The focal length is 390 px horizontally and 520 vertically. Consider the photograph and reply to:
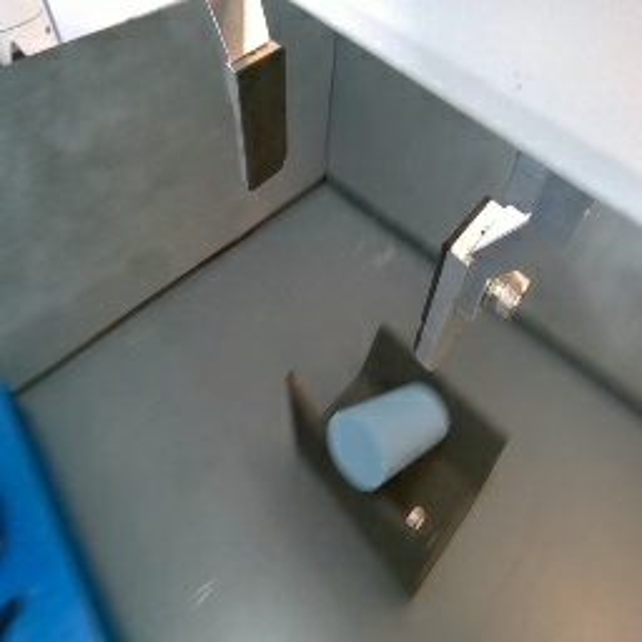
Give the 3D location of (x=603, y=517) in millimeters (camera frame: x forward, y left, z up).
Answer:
(284, -212, -106)

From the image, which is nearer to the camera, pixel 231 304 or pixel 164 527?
pixel 164 527

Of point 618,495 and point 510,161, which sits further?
point 510,161

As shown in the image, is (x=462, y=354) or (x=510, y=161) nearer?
(x=462, y=354)

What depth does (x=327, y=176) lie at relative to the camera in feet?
1.726

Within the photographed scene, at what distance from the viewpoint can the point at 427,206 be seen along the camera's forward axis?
439mm

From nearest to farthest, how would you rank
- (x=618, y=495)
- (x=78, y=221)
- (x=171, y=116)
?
(x=618, y=495)
(x=78, y=221)
(x=171, y=116)

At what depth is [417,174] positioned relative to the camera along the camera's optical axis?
17.67 inches

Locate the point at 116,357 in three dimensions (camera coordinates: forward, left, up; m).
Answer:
(0.388, 0.195, -0.025)

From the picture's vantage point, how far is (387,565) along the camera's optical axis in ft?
0.883

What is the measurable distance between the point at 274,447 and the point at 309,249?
0.196m

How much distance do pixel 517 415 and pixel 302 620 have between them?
0.706 feet

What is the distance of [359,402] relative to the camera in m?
0.339

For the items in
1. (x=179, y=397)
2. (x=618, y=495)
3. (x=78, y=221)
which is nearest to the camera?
(x=618, y=495)

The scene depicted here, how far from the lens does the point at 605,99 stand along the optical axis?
0.193ft

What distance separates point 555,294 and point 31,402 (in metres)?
0.495

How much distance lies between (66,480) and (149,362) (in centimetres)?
10.2

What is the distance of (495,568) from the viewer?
27.0cm

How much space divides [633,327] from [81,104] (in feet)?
1.764

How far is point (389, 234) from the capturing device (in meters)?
0.466

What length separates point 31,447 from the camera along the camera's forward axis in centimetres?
30.3

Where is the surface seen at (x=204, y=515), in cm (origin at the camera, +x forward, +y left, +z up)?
(30.1, 8.4, -11.0)

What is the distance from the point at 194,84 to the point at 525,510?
17.90 inches
